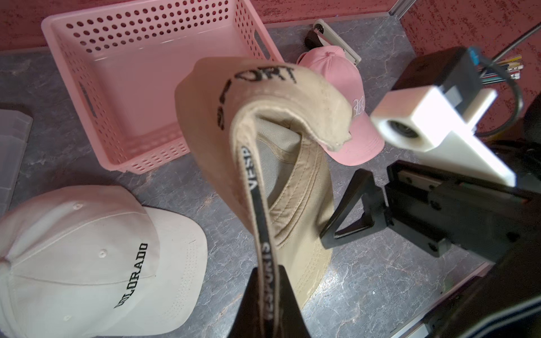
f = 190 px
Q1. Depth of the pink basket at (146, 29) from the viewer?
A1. ~37.0 cm

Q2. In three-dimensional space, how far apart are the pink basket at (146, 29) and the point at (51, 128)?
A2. ~23.7 cm

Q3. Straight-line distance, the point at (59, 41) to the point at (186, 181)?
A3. ~27.6 cm

